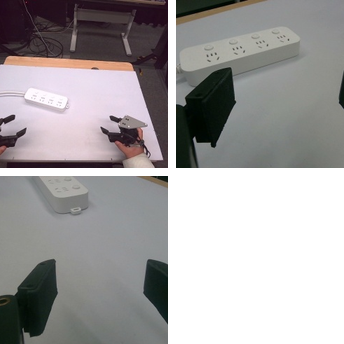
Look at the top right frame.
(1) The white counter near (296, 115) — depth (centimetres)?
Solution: roughly 20.0 cm
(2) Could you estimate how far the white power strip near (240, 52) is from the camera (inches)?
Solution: roughly 9.6 in
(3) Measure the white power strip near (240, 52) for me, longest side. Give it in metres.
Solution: roughly 0.201 m
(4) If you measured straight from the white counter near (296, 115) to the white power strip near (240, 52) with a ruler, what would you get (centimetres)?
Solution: roughly 13.2 cm
